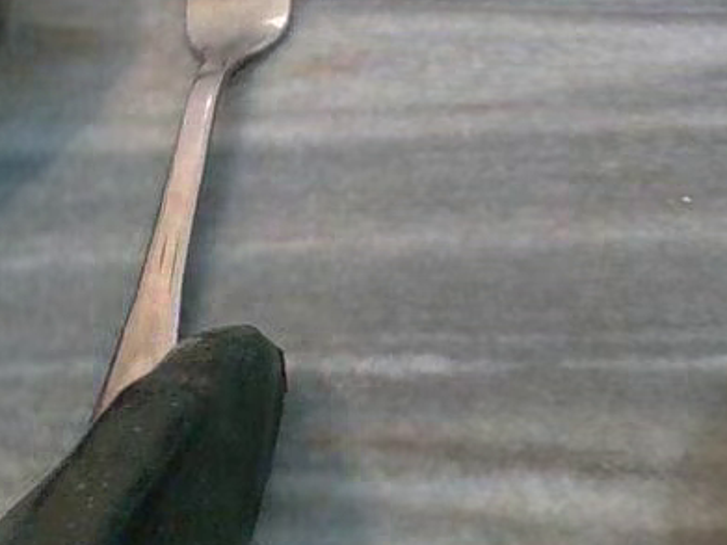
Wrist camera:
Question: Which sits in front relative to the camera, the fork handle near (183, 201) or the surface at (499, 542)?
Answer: the surface at (499, 542)

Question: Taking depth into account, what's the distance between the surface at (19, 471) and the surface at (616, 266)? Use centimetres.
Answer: roughly 8.6 centimeters

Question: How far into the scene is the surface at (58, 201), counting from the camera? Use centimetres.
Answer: roughly 12.8 centimeters

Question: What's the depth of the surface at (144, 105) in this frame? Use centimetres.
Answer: roughly 14.3 centimeters

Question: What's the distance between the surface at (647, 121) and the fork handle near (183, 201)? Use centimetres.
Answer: roughly 8.0 centimeters

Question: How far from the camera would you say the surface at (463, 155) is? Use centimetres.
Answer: roughly 12.8 centimeters

